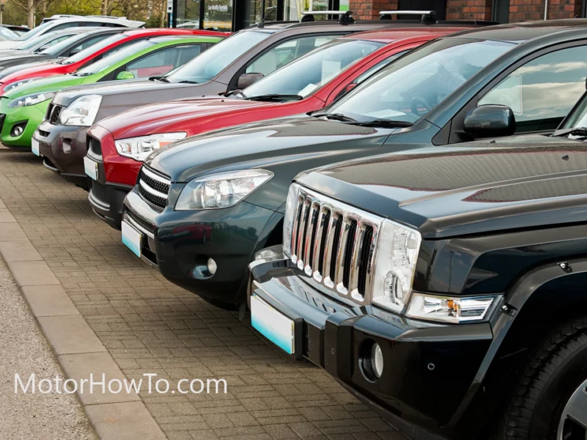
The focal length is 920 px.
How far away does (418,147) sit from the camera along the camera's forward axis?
211 inches

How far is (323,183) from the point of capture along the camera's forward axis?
384cm

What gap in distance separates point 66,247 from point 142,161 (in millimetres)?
1258

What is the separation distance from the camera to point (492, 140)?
15.2 feet

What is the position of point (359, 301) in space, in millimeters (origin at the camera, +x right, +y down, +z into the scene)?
(243, 303, 3394)

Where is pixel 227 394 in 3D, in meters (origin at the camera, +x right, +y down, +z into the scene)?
(-0.33, 0.88, 4.64)

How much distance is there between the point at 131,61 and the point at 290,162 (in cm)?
755

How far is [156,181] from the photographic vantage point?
5.72 m

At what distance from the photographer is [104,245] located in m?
7.97

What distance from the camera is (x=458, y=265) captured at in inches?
120

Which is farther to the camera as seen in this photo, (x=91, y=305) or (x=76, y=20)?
(x=76, y=20)

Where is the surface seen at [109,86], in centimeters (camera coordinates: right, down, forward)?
(-199, -145, 997)

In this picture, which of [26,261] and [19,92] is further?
[19,92]

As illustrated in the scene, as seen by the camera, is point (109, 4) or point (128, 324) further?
point (109, 4)

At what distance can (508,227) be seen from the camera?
3064 mm

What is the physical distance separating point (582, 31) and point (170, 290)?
3.28 metres

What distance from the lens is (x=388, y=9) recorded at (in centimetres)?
1620

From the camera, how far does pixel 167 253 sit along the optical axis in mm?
5200

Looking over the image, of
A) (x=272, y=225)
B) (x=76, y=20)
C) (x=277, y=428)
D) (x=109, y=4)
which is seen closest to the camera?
(x=277, y=428)

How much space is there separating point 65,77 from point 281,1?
30.9ft

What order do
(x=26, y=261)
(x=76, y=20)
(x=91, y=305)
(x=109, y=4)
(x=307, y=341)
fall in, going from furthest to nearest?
1. (x=109, y=4)
2. (x=76, y=20)
3. (x=26, y=261)
4. (x=91, y=305)
5. (x=307, y=341)

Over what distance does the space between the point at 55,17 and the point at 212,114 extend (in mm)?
25241

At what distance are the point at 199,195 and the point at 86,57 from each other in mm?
9837
